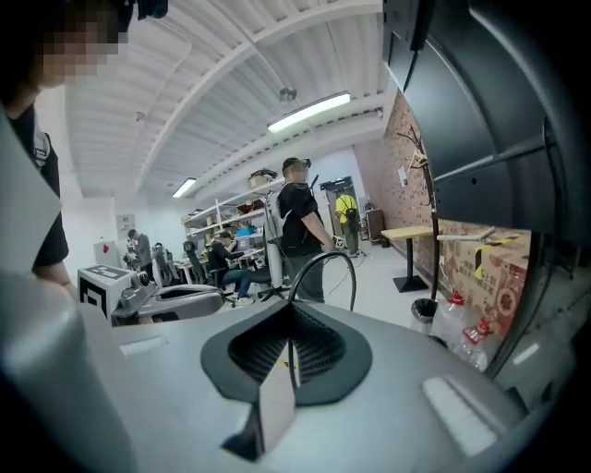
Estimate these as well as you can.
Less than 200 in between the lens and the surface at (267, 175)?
Yes
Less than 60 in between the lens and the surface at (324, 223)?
No
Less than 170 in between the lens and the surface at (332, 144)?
Yes
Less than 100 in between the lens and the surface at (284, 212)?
Yes
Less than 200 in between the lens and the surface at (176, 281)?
Yes
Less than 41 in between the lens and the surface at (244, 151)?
No
